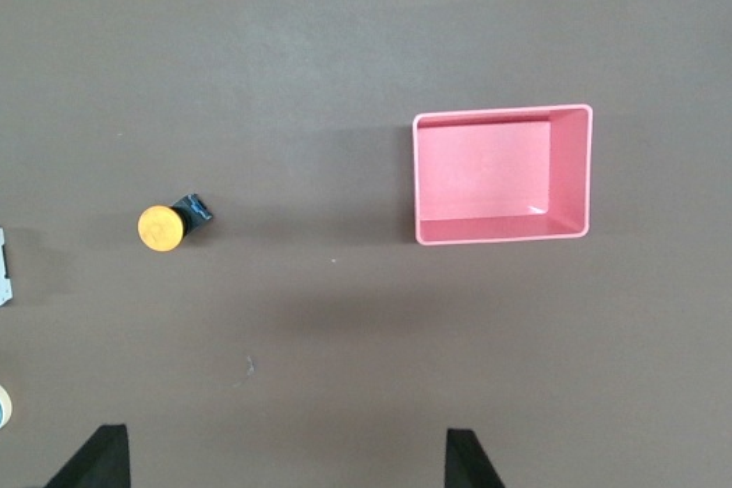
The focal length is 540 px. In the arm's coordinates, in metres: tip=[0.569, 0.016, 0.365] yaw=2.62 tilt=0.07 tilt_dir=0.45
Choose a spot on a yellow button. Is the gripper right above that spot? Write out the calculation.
Yellow button: pixel (162, 229)
Going straight down, the gripper lands at: (328, 241)
Error right in the image ~ -0.135 m
Error up in the image ~ 0.025 m
Image right, in the arm's axes = (cos(yaw), sin(yaw)) = (cos(2.62), sin(2.62)) = (-0.867, 0.498)
Image up, in the arm's axes = (-sin(yaw), cos(yaw)) = (-0.498, -0.867)
Move = error right * image right + error up * image up = -0.135 * (-0.867, 0.498) + 0.025 * (-0.498, -0.867) = (0.105, -0.089) m
Goal = tip + move = (0.569, 0.016) + (0.105, -0.089) = (0.674, -0.073) m
Length of the move = sqrt(0.105**2 + (-0.089)**2) = 0.138 m
Lined up (within 0.02 m)? 0.138 >= 0.02, so no
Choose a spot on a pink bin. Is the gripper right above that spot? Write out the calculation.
Pink bin: pixel (502, 174)
Going straight down, the gripper lands at: (328, 241)
Error right in the image ~ 0.165 m
Error up in the image ~ 0.062 m
Image right, in the arm's axes = (cos(yaw), sin(yaw)) = (cos(2.62), sin(2.62)) = (-0.867, 0.498)
Image up, in the arm's axes = (-sin(yaw), cos(yaw)) = (-0.498, -0.867)
Move = error right * image right + error up * image up = 0.165 * (-0.867, 0.498) + 0.062 * (-0.498, -0.867) = (-0.174, 0.028) m
Goal = tip + move = (0.569, 0.016) + (-0.174, 0.028) = (0.395, 0.044) m
Length of the move = sqrt((-0.174)**2 + 0.028**2) = 0.176 m
Lined up (within 0.02 m)? 0.176 >= 0.02, so no
